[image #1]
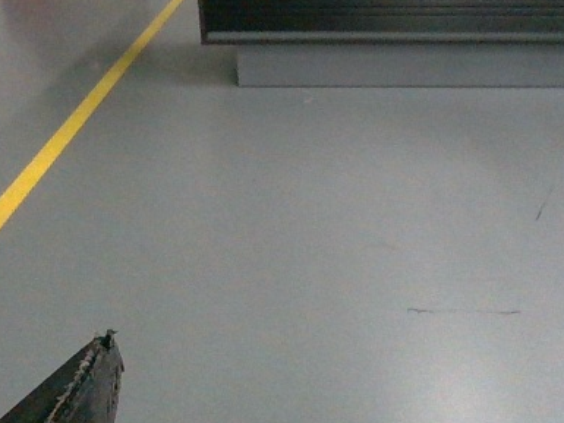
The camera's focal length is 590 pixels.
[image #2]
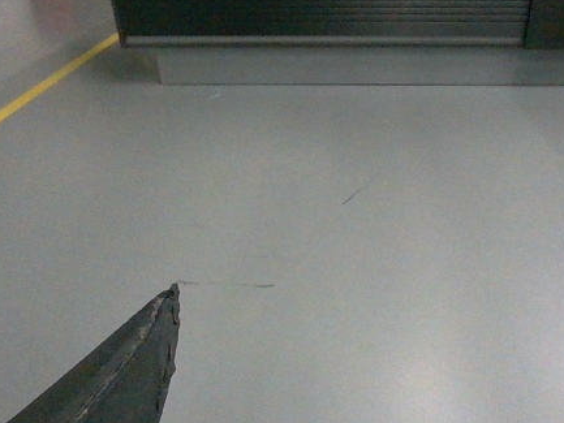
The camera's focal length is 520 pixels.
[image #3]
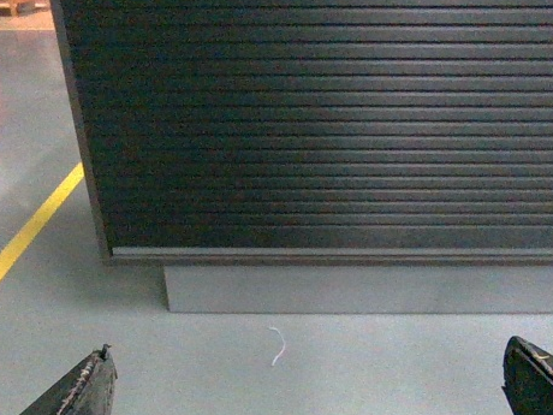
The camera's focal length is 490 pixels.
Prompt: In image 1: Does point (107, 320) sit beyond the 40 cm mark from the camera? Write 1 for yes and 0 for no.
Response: 1

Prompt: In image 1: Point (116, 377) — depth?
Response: The depth is 10.2 cm.

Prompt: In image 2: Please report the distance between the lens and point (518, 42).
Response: About 157.2 cm from the camera.

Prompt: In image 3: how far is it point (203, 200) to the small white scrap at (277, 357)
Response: My estimate is 30.9 cm.

